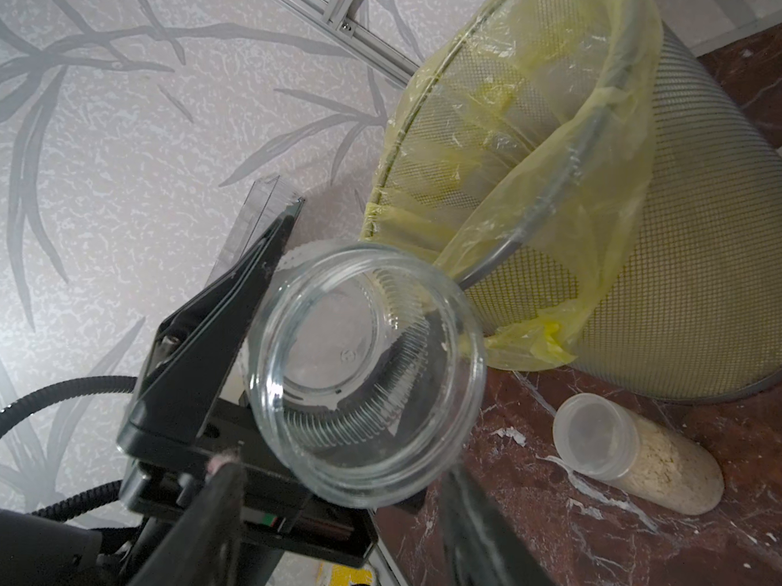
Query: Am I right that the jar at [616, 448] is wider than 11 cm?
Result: No.
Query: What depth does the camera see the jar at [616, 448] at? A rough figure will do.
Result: Approximately 27 cm.
